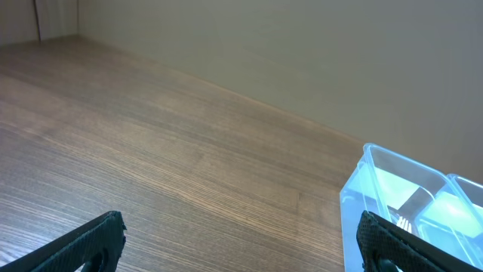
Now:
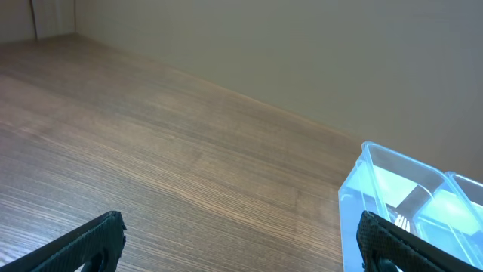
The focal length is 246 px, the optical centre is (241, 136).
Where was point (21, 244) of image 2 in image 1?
[24, 244]
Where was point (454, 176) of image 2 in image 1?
[456, 178]
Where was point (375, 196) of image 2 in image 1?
[376, 197]
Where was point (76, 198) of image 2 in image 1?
[78, 199]
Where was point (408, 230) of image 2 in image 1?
[410, 231]
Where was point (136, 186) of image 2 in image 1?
[138, 187]
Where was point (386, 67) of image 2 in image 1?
[387, 69]
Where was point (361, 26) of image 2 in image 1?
[363, 27]
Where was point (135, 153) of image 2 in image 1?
[137, 154]
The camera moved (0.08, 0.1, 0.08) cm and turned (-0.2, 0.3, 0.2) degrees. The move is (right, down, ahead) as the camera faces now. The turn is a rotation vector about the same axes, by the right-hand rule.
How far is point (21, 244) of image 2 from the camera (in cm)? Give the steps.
In image 1: (24, 244)
Lens distortion: small
Without the rotation = (24, 244) rotated by (0.2, -0.3, -0.2) degrees = (22, 244)
Parallax in x = 22 - 21 = 1 px, too small to triangulate
Depth by eye ≈ 21.7 cm
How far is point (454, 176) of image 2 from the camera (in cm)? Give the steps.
In image 1: (456, 178)
Lens distortion: small
Without the rotation = (456, 178) rotated by (0.2, -0.3, -0.2) degrees = (454, 176)
Parallax in x = 454 - 454 = 0 px, too small to triangulate
Depth by eye ≈ 37.3 cm
